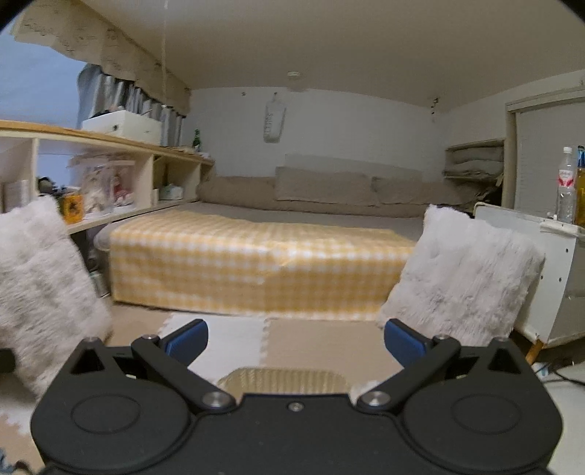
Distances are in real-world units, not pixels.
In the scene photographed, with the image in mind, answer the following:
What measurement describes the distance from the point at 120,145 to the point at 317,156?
5.091ft

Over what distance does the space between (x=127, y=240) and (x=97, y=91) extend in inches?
32.95

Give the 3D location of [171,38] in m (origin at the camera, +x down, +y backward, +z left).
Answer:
(-1.204, -1.039, 0.714)

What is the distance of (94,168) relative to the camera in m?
0.73

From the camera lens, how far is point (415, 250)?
0.68 meters

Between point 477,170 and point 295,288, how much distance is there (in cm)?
169.2

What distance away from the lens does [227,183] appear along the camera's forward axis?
1798mm

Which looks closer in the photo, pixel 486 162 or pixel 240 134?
pixel 486 162

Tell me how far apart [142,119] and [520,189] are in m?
2.06

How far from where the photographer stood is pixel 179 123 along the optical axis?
188.3 cm

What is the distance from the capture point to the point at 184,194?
1701mm

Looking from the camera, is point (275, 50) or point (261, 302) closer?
point (261, 302)

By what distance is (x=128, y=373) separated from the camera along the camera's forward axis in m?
0.07

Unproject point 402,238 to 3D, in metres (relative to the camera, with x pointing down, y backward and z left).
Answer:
(-0.053, -0.917, -0.369)

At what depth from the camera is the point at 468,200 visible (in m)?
1.85

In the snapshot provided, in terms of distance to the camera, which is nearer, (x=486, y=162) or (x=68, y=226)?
(x=68, y=226)

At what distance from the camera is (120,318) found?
0.65 metres

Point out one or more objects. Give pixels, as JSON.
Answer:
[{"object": "white cabinet", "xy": [548, 278]}]
